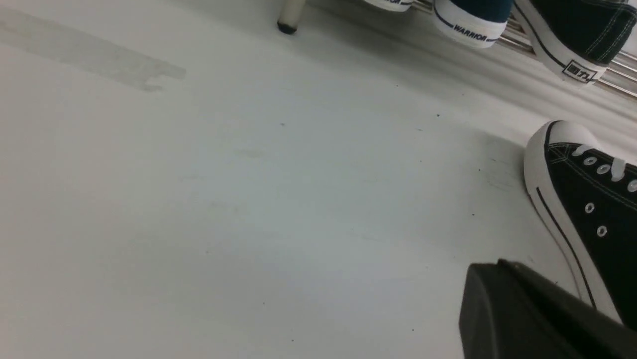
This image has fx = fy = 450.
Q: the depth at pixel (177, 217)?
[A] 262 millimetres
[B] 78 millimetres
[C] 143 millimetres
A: A
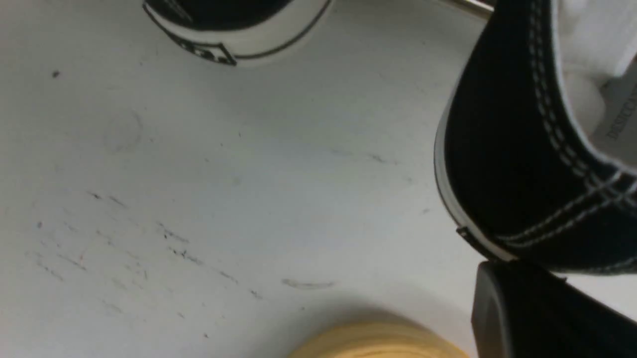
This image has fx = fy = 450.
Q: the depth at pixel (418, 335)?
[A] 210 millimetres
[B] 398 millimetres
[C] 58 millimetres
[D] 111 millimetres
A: A
